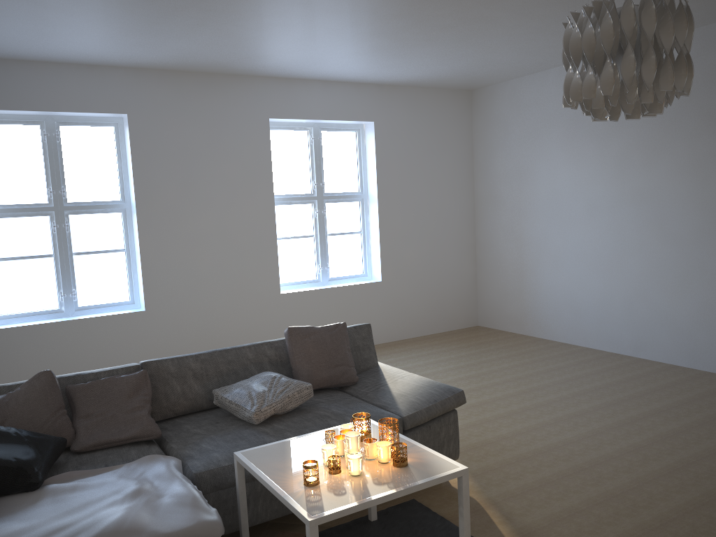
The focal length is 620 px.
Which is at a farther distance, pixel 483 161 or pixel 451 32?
pixel 483 161

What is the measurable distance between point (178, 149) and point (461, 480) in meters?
4.24

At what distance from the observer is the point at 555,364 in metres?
5.62

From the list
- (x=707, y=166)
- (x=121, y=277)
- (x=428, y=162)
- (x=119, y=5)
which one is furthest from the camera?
(x=428, y=162)

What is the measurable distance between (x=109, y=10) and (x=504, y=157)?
4420mm

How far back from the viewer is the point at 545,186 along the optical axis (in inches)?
254

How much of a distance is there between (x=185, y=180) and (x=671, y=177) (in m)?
4.24

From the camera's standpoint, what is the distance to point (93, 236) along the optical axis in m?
5.48

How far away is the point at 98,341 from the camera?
17.5 feet

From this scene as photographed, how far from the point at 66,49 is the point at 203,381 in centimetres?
291

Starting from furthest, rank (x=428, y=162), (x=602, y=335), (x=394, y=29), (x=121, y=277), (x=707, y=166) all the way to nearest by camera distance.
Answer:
(x=428, y=162)
(x=602, y=335)
(x=121, y=277)
(x=707, y=166)
(x=394, y=29)

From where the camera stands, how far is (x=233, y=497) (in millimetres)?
2737

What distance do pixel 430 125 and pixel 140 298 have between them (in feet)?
11.9

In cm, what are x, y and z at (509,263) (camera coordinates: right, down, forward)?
(171, -16, 700)

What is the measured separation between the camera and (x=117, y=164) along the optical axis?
18.2 ft

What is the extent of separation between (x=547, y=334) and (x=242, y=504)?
15.5 feet

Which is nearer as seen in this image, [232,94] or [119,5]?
[119,5]

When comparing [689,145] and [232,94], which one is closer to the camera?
[689,145]

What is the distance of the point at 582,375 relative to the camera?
523 cm

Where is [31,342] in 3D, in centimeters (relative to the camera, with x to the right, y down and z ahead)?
(-267, 53, 506)

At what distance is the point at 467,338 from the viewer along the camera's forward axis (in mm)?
6866

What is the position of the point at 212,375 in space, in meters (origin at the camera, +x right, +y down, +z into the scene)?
(-0.82, 0.54, 3.48)

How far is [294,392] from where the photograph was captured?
10.7 feet
